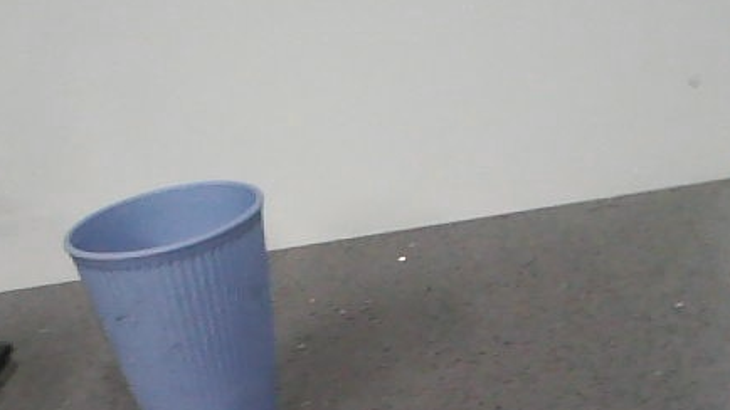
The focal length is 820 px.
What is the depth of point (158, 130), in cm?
55.7
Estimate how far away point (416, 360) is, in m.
0.406
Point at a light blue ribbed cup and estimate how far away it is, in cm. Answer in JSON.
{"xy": [170, 261], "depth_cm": 30.0}
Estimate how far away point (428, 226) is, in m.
0.567
